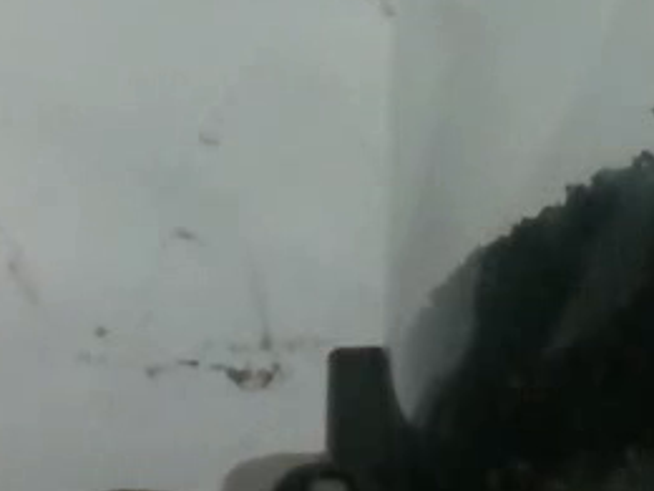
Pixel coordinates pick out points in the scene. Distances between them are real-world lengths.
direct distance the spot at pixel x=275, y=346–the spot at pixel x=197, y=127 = 5.2 cm.
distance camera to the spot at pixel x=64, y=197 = 28.0 cm.
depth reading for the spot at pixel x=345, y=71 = 30.1 cm.
